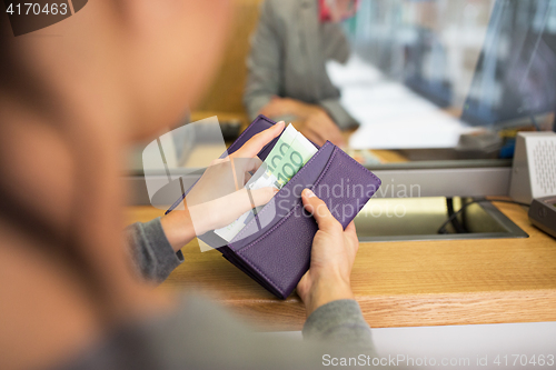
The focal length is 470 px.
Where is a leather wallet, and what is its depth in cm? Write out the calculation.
Position in the image: (287, 216)
Endpoints: (245, 271), (345, 153)
Size in the image = √((345 - 245)² + (271 - 153)²) = 155 px
Physical size ≈ 17.0 cm
Depth = focal length · physical size / size in the image = 470 · 17.0 / 155 = 51.5 cm
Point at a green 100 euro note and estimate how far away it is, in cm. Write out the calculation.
Position in the image: (274, 172)
Endpoints: (222, 238), (303, 136)
Size in the image = √((303 - 222)² + (238 - 136)²) = 130 px
Physical size ≈ 14.6 cm
Depth = focal length · physical size / size in the image = 470 · 14.6 / 130 = 52.8 cm
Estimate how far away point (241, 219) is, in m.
0.508
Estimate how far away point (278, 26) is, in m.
0.674
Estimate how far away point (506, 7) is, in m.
0.703
